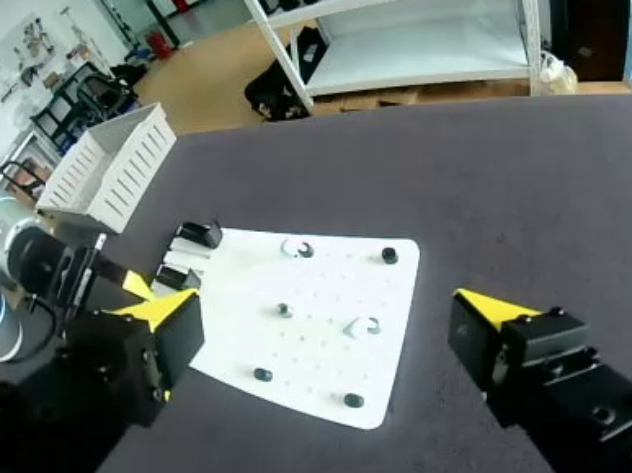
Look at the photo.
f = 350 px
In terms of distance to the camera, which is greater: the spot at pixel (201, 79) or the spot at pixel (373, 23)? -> the spot at pixel (201, 79)
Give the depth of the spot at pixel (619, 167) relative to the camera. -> 22.6 centimetres
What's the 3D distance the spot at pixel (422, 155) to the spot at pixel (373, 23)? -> 172.7 centimetres
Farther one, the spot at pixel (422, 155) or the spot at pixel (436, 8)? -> the spot at pixel (436, 8)
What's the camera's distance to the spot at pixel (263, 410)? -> 26.7 centimetres
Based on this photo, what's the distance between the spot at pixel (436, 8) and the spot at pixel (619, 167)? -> 168.3 centimetres
